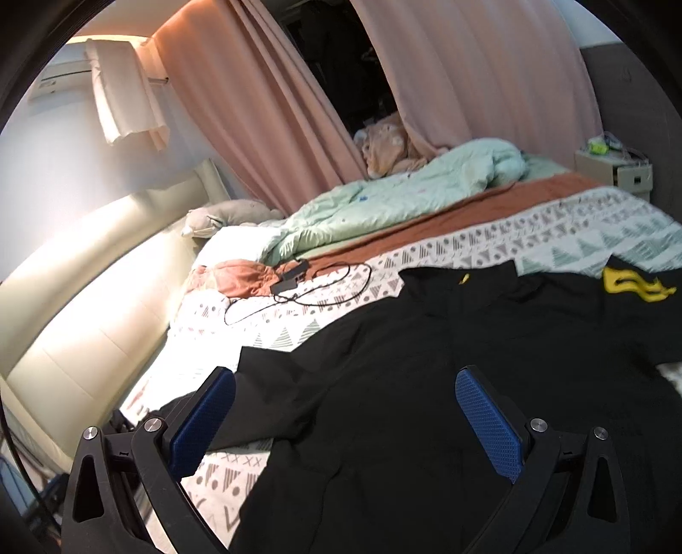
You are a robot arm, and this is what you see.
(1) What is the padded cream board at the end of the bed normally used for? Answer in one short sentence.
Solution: It gives people something to lean against when sitting up in bed.
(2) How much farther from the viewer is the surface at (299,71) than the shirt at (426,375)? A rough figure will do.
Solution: The surface at (299,71) sits 638 mm further back.
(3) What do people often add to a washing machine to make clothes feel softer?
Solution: Fabric softener
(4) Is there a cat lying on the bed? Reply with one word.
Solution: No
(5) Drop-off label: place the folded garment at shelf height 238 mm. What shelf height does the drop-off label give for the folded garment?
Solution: 238 mm
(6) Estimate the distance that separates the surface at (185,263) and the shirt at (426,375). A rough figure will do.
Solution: About 1133 mm, straight-line.
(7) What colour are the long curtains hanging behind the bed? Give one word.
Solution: Pink
